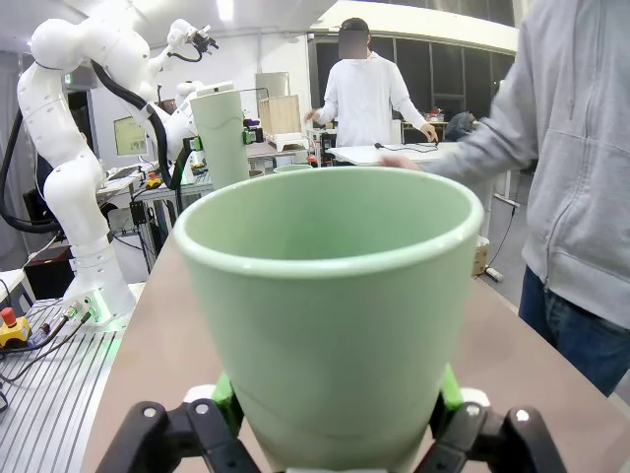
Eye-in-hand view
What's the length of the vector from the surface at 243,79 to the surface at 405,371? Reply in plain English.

The actual distance between the surface at 243,79 and the surface at 405,371 is close to 635.1 cm.

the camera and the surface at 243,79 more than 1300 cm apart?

no

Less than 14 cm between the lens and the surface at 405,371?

yes

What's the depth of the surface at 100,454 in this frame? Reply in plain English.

The distance from the camera to the surface at 100,454 is 28.9 cm.

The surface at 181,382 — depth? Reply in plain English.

The z-distance from the camera to the surface at 181,382 is 40.3 cm.

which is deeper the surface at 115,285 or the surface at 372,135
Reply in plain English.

Seen from the camera, of the surface at 115,285 and the surface at 372,135 the further one is the surface at 372,135.

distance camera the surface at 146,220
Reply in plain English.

The surface at 146,220 has a depth from the camera of 226.7 cm.

